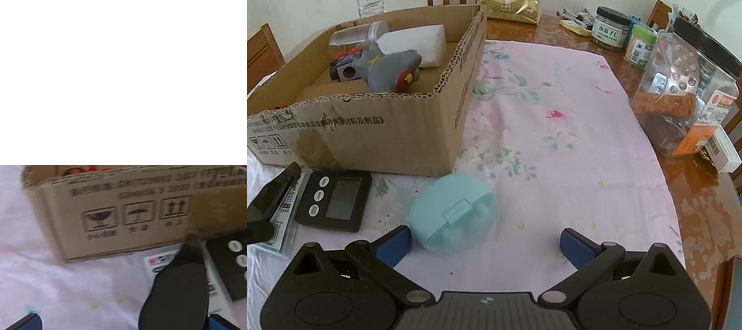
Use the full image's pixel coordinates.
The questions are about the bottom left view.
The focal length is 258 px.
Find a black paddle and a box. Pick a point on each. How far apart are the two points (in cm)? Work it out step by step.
Black paddle: at (174, 310), depth ≈ 14.6 cm
Box: at (195, 202), depth ≈ 15.9 cm
Offset in the image plane ≈ 6.8 cm
Depth offset = 15.9 − 14.6 = 1.3 cm
Straight-line distance = √(offset in the image plane² + depth offset²) = √(6.8² + 1.3²) = 6.9 cm
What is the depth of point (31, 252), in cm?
19.4
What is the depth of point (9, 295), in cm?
17.5
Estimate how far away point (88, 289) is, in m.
0.178
